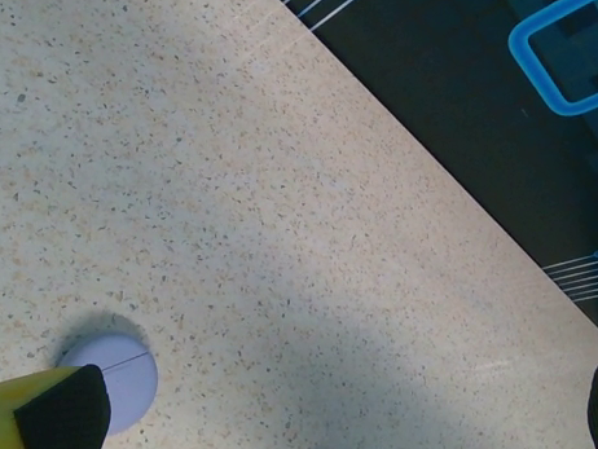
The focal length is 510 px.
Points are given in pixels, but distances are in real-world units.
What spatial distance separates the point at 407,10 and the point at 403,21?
0.037 ft

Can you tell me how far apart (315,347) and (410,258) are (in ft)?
0.55

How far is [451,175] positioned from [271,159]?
301 millimetres

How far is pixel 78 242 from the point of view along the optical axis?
0.935ft

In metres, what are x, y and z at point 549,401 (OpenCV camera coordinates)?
(0.323, 0.229, 0.627)

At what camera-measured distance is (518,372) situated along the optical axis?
59.0 cm

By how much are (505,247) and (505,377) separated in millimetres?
179

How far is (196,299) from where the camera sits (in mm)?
325

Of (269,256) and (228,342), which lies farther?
(269,256)

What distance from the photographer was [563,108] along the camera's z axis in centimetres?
50.2

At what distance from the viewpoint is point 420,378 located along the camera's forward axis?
17.99 inches

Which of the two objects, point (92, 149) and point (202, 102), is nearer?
point (92, 149)

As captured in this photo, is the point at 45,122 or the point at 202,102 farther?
the point at 202,102

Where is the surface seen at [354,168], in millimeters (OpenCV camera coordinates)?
(53, -53, 478)

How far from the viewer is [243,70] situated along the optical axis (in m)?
0.41

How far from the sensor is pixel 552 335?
0.69 metres

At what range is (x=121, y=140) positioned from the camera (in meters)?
0.32

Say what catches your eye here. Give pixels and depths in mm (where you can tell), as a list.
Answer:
- dark back wall (549, 56): 460 mm
- shut lilac case (110, 373)
